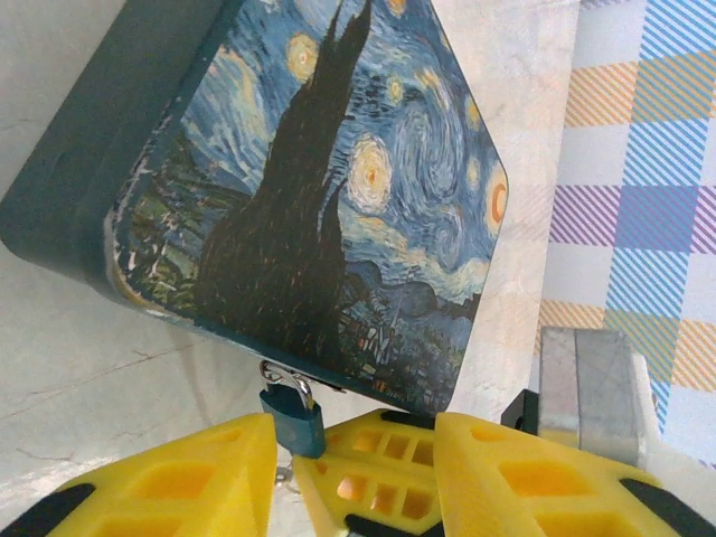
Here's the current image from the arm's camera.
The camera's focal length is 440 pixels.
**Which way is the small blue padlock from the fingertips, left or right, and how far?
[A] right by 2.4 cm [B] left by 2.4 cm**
[B]

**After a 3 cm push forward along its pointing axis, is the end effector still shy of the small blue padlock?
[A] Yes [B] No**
[A]

